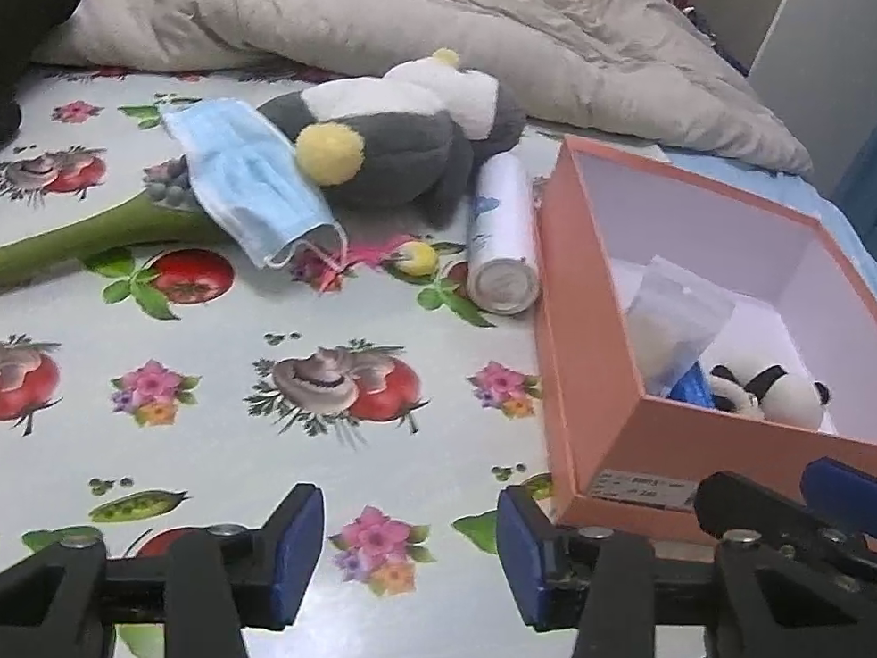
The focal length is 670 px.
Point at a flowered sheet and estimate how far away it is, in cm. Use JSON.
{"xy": [235, 428], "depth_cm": 41.4}
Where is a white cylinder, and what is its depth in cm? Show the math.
Pixel: (500, 232)
Opposite edges: (467, 234), (535, 232)
Size in pixels = √((535 − 467)² + (234 − 232)²) = 68 px
Actual size ≈ 5.9 cm
Depth = focal length × actual size / size in pixels = 670 × 5.9 / 68 = 58.1 cm
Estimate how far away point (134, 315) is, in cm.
46.2
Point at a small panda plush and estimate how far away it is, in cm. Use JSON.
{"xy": [775, 397], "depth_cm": 48.9}
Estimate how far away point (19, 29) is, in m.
0.564
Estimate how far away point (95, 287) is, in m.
0.476
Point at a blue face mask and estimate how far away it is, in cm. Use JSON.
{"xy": [253, 187], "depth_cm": 50.8}
